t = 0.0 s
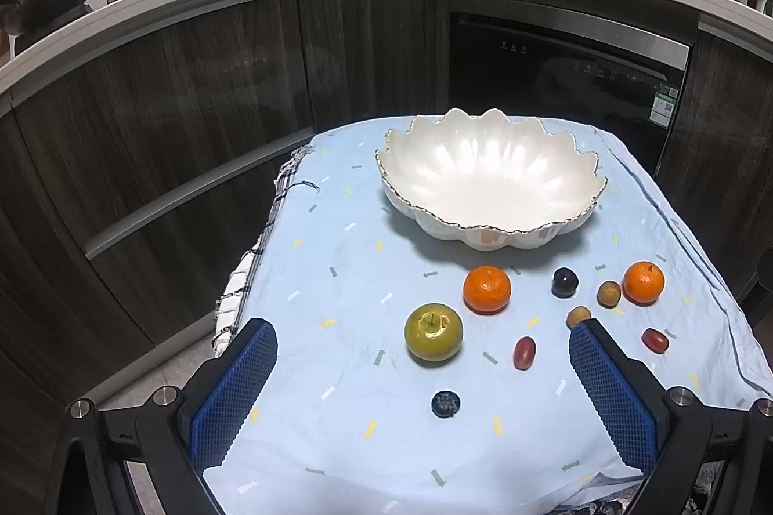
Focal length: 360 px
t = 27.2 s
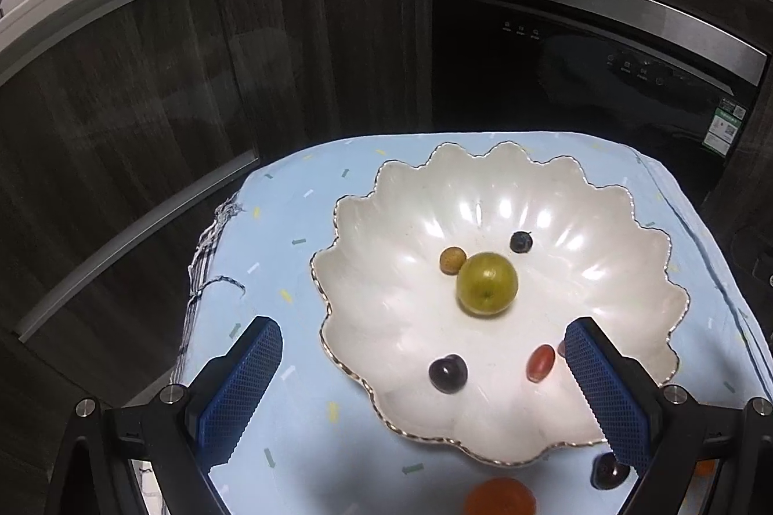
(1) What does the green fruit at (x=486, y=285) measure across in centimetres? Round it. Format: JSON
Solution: {"value_cm": 5}
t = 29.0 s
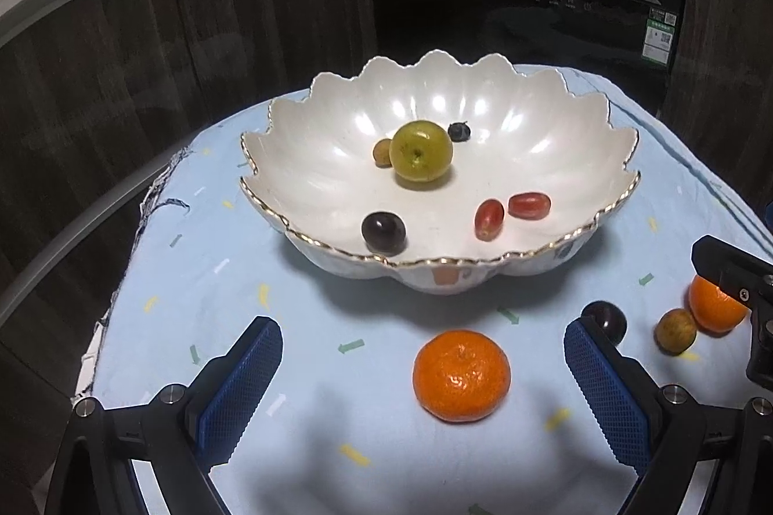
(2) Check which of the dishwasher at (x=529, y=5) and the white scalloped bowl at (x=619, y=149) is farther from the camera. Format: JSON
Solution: {"value": "dishwasher"}
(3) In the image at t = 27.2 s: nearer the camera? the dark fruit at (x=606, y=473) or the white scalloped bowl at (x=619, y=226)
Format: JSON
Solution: {"value": "dark fruit"}
